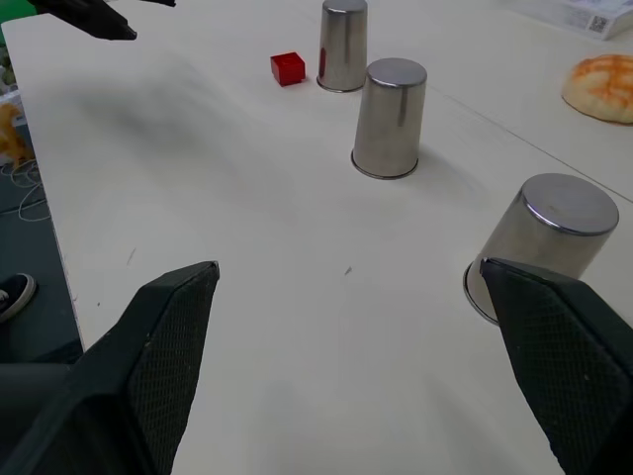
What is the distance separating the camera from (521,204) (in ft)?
0.663

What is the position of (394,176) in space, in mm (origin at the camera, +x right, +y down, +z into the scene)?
(70, -51, 327)

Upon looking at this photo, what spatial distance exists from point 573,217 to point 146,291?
7.77 inches

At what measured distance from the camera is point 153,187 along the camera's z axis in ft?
1.047

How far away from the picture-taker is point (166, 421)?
0.068m

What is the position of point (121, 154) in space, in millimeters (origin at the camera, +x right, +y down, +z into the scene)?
(-171, -75, 349)

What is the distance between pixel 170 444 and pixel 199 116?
36.7 cm

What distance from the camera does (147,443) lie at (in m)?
0.061

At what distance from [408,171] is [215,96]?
226 mm

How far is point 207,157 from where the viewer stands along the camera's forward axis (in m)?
0.343

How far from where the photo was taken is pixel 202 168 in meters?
0.334

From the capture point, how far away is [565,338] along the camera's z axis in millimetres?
70

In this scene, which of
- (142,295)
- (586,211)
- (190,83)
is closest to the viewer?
(142,295)

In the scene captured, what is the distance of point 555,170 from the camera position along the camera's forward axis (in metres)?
0.334

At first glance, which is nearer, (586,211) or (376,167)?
(586,211)

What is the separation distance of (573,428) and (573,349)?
1.4 cm

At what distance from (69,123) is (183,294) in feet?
1.304

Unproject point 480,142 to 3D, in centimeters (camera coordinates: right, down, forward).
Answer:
(15.7, -8.8, 35.9)

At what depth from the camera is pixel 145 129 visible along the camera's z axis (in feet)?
1.233

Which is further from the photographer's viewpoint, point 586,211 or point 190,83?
point 190,83

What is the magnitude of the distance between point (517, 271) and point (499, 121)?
0.350 metres

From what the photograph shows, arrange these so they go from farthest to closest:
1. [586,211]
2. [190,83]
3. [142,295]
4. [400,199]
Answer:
[190,83]
[400,199]
[586,211]
[142,295]
